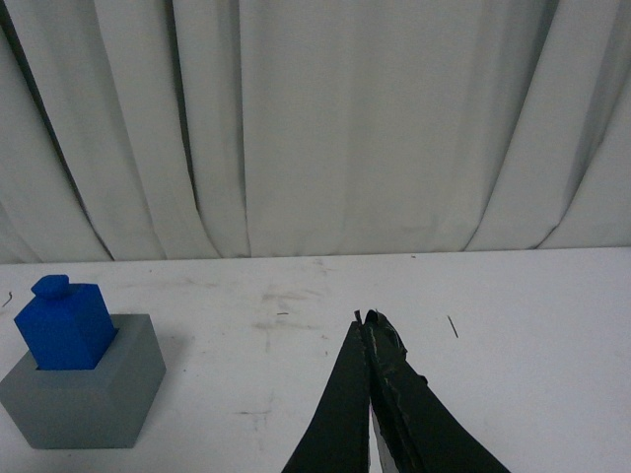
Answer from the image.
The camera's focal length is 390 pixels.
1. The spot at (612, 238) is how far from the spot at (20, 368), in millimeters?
Somewhere around 793 mm.
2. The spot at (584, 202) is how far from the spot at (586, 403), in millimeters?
Somewhere around 311 mm.
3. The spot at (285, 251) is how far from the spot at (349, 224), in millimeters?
Somewhere around 110 mm.
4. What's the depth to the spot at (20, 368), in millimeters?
About 324 mm.
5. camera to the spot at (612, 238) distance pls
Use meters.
Roughly 0.63 m.
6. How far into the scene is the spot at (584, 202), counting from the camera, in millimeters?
Estimated at 569 mm.
